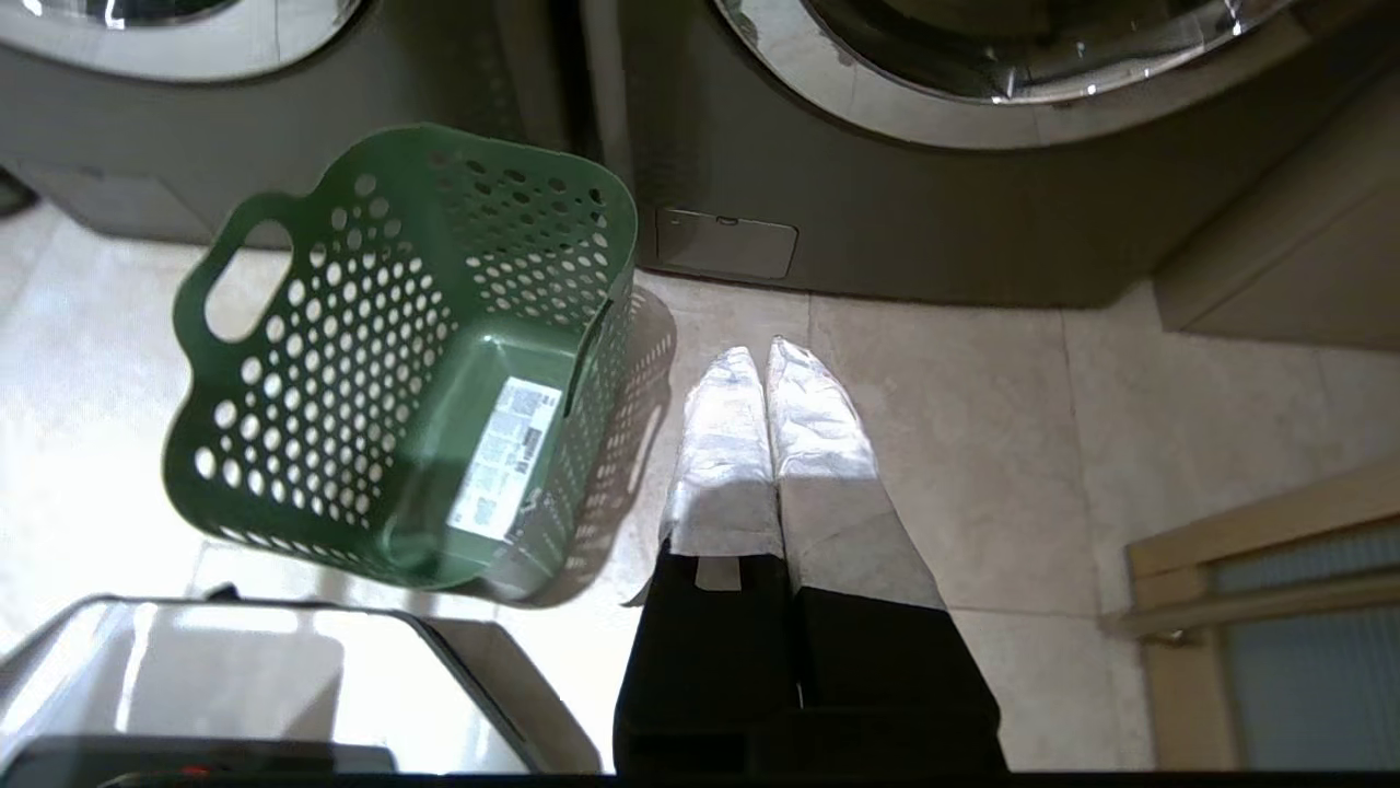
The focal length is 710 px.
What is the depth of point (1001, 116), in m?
0.606
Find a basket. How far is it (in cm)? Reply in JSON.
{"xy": [386, 433], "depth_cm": 78.7}
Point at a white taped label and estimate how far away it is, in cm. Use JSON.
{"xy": [522, 414], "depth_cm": 86.6}
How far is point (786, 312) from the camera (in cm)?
94.1
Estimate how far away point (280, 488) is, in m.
0.636
